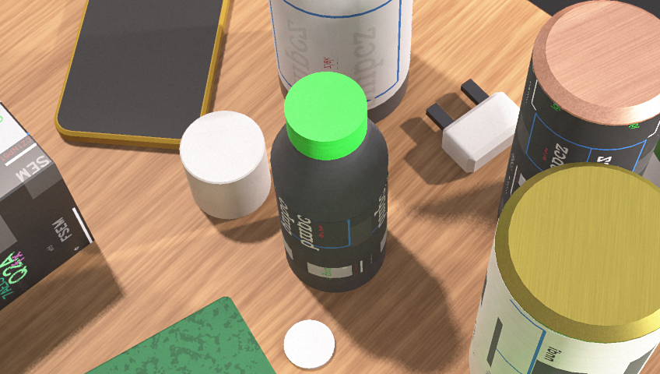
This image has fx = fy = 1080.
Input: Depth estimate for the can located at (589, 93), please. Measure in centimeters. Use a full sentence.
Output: The distance between the camera and the can located at (589, 93) comes out to 36.9 centimeters.
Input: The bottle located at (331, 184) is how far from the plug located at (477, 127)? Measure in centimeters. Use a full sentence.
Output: The straight-line distance between the plug located at (477, 127) and the bottle located at (331, 184) is 12.3 centimeters.
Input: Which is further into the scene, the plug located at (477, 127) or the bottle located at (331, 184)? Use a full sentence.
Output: When the plug located at (477, 127) and the bottle located at (331, 184) are compared by camera distance, the farther is the plug.
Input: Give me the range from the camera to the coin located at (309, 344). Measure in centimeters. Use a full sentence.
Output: The distance from the camera to the coin located at (309, 344) is 46.9 centimeters.
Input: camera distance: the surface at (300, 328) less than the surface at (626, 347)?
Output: No
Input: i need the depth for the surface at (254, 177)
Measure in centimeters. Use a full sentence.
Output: The surface at (254, 177) appears at a camera distance of 47.9 centimeters.
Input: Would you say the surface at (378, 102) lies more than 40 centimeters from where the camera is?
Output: Yes
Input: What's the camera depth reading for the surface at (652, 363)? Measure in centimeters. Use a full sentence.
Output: The surface at (652, 363) has a depth from the camera of 46.1 centimeters.
